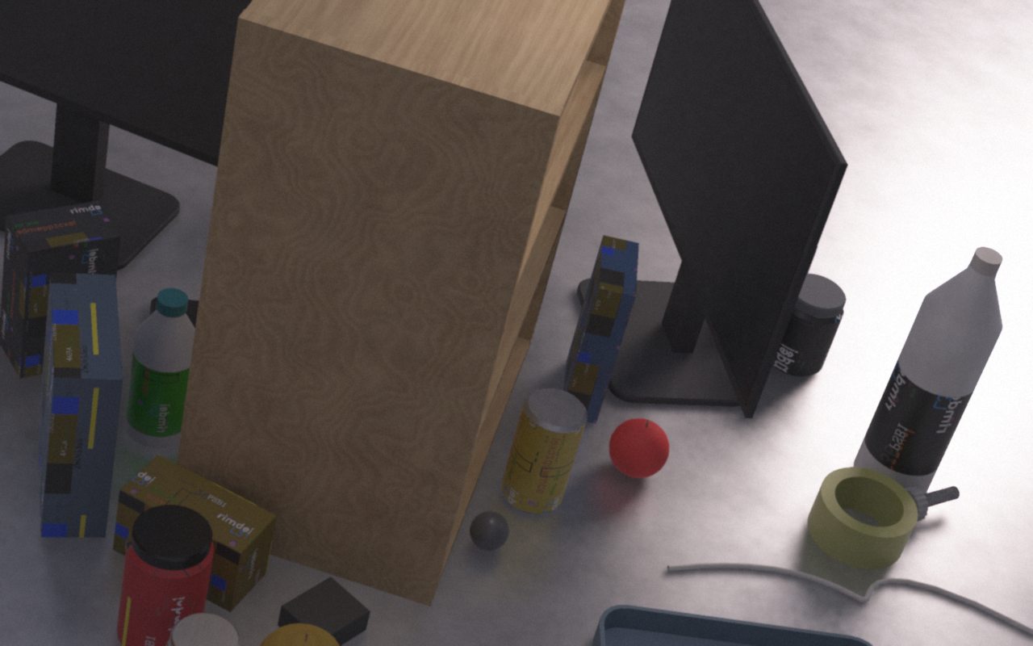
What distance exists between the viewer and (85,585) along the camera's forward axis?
178.3 centimetres

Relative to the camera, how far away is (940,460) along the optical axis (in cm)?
210.9

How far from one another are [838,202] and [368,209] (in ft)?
3.723

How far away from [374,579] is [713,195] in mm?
584

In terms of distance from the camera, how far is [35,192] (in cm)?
221.9

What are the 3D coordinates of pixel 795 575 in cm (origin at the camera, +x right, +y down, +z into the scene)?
(28.9, 26.2, 199.3)

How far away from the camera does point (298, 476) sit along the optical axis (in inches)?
70.71

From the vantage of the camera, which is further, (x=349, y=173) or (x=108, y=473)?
(x=108, y=473)

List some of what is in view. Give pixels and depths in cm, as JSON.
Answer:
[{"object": "jar", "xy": [164, 573], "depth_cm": 165.6}, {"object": "box", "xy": [31, 266], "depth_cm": 189.6}]

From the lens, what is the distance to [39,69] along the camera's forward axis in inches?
83.70

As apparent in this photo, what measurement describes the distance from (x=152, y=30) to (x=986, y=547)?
1060 millimetres

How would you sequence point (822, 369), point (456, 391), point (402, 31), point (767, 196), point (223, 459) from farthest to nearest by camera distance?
point (822, 369)
point (767, 196)
point (223, 459)
point (456, 391)
point (402, 31)

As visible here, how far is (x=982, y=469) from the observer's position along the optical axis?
220.2 cm

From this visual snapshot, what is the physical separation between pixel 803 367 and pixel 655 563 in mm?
395

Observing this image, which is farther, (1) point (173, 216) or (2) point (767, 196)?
(1) point (173, 216)

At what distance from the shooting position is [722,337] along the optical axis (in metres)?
2.062

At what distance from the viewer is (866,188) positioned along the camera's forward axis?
2.635 metres

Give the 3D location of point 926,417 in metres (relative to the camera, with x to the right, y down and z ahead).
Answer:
(0.437, 0.101, 2.051)
